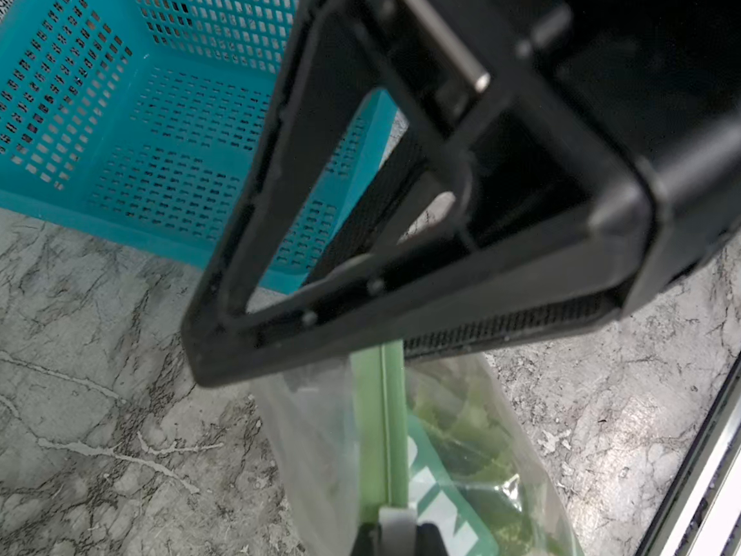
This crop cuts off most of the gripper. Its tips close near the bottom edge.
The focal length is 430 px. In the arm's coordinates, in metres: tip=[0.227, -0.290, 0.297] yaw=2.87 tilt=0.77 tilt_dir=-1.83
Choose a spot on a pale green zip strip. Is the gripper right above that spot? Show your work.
Pale green zip strip: at (384, 427)
Going straight down, the gripper lands at: (389, 542)
Offset right in the image: about -0.001 m
Offset up in the image: about 0.023 m
Image right, in the arm's axes = (cos(yaw), sin(yaw)) = (cos(2.87), sin(2.87)) = (-0.963, 0.268)
Image up, in the arm's axes = (-sin(yaw), cos(yaw)) = (-0.268, -0.963)
Move = offset right * image right + offset up * image up = -0.001 * (-0.963, 0.268) + 0.023 * (-0.268, -0.963) = (-0.005, -0.022) m
Target = tip + move = (0.227, -0.290) + (-0.005, -0.022) = (0.222, -0.312) m
Distance to move = sqrt((-0.005)^2 + (-0.022)^2) = 0.023 m
Lined up (within 0.02 m)? 0.023 >= 0.02, so no
